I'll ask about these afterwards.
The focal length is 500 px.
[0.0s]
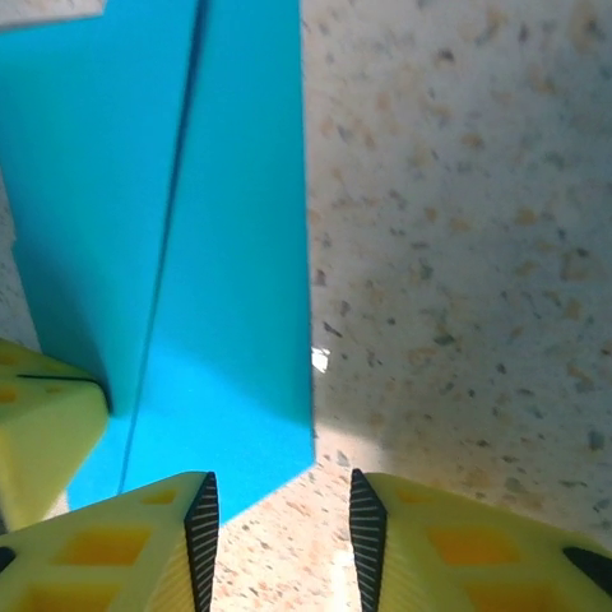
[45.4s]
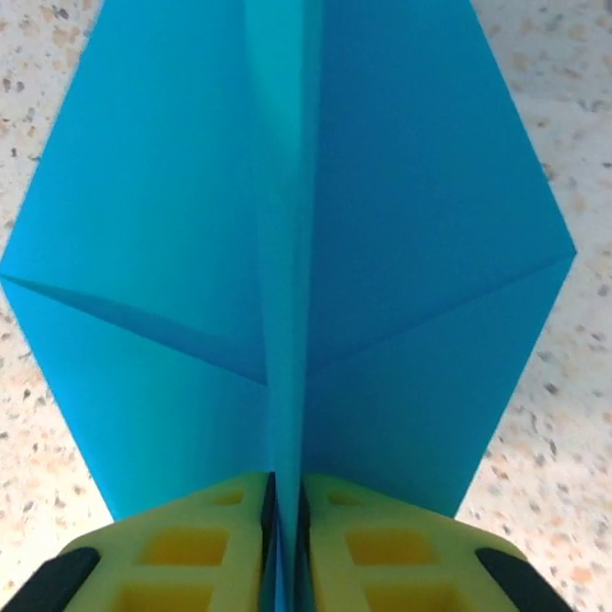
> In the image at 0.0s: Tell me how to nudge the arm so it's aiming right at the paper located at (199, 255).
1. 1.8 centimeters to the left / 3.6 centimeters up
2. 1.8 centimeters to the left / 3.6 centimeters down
1
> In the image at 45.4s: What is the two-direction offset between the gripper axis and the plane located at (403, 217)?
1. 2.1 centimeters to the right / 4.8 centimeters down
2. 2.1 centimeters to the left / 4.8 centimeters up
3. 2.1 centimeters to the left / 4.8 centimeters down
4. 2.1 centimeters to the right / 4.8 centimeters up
4
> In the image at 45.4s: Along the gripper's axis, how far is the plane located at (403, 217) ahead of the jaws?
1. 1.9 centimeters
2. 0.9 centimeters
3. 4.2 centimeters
1
